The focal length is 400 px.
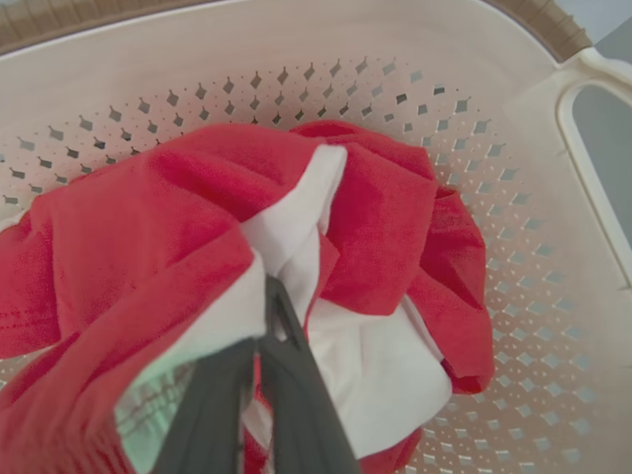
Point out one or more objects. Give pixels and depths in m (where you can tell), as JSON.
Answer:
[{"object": "red-and-white clothes", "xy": [140, 239]}, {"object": "basket", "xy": [318, 30], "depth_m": 0.136}]

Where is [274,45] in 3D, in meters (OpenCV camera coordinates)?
(-0.015, -0.068, 0.135)

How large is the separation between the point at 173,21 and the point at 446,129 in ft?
0.367

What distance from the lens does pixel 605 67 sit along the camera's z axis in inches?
4.70

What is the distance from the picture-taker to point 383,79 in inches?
6.18

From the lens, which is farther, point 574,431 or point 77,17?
point 574,431

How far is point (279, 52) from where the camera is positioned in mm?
138

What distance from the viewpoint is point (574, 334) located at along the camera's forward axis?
0.156 meters

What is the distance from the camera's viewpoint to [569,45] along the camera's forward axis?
12.4 cm

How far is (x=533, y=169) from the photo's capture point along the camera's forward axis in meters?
0.148

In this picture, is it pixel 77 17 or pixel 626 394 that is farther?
pixel 626 394

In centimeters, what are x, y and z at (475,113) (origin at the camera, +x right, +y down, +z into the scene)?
(6.0, -4.7, 15.4)

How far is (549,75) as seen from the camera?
0.132 meters

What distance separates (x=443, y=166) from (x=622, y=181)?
0.198 metres

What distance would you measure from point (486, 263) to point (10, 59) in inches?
7.55

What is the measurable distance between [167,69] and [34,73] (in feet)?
0.131

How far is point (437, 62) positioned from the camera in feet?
0.484
